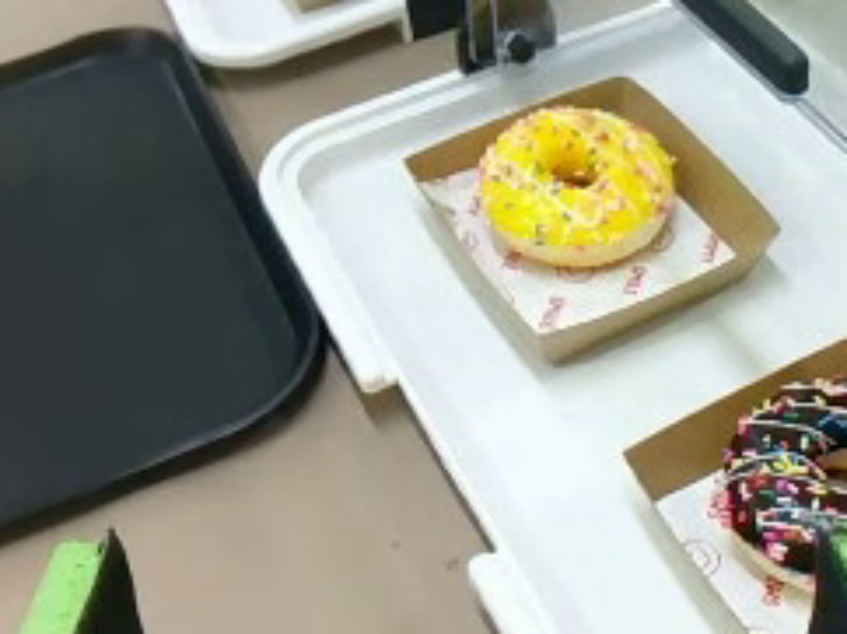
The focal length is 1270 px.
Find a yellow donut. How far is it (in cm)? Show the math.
Location: (579, 187)
Edge pixels: (481, 185), (673, 185)
Size in pixels = 673 - 481 = 192 px
Physical size ~ 9.2 cm
Distance from the camera = focal length * physical size / size in pixels = 1270 * 9.2 / 192 = 60.9 cm
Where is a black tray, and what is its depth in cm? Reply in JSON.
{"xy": [43, 292], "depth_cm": 61.2}
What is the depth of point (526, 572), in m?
0.477
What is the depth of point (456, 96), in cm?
67.8
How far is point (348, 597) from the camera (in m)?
0.480
